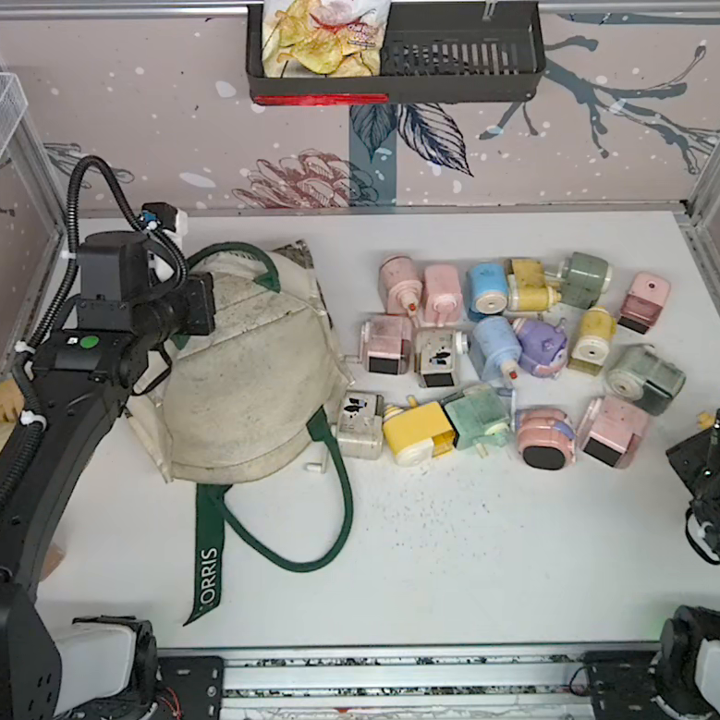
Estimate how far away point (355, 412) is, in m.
0.925
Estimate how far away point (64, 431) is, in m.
0.509
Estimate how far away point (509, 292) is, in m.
1.057
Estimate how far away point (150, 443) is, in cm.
88.1
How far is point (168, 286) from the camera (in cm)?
69.5
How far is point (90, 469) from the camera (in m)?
0.932
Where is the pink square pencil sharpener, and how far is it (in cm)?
(643, 299), 103.1 cm
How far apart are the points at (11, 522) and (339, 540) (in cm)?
48.2
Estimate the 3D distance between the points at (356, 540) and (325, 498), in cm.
6.7
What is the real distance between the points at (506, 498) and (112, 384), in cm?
57.5
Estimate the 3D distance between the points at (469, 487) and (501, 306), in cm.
27.8
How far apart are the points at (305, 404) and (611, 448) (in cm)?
41.9
